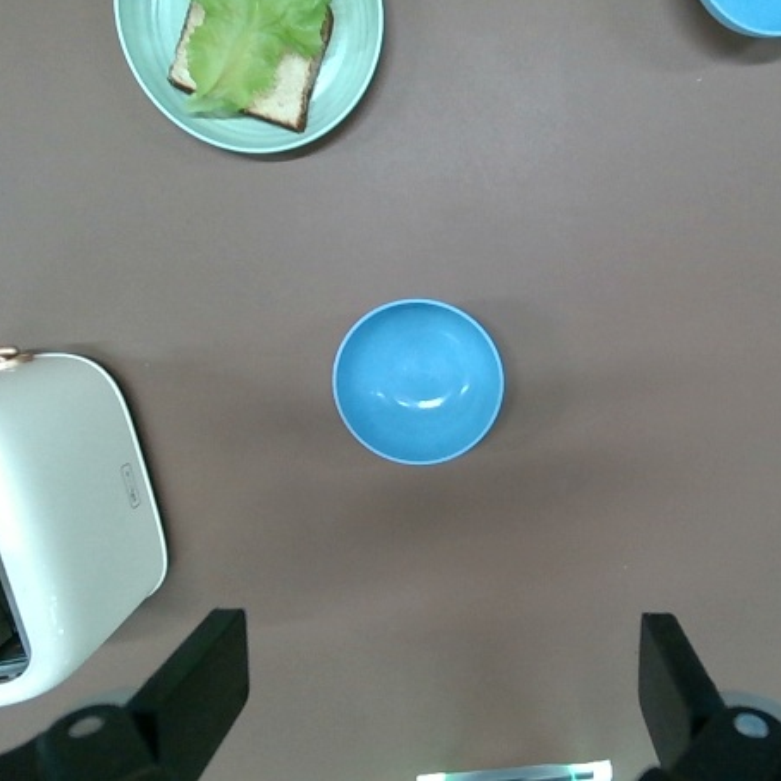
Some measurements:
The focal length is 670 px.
Q1. In the approach direction, what's the distance between the fingertips and the blue bowl seen at <418, 381>, in centimetres? Just the number.
A1. 41.1

Q2. In end-effector terms, how much left/right and up/down until the tool tip points at the blue bowl seen at <418, 381>, in centimetres?
A2. left 5.0, up 2.2

